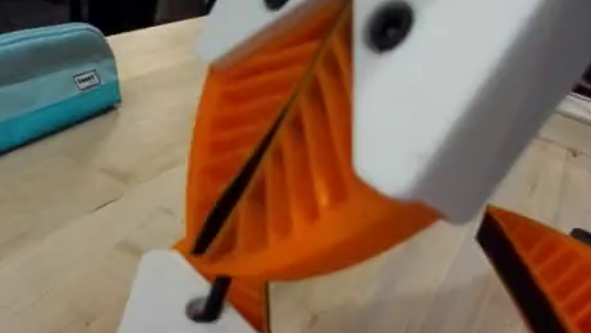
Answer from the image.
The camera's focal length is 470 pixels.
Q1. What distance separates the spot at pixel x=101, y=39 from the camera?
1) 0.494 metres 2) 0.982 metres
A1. 1

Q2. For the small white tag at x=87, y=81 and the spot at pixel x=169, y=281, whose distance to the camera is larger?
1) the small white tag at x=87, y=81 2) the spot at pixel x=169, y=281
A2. 1

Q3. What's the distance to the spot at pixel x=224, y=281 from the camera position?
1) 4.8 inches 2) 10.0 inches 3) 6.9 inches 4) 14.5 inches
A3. 1

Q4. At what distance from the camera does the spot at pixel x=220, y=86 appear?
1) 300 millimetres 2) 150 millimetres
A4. 2

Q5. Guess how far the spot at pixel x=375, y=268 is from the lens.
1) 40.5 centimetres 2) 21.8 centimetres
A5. 1

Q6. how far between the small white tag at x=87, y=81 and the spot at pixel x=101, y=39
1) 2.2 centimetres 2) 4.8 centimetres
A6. 2

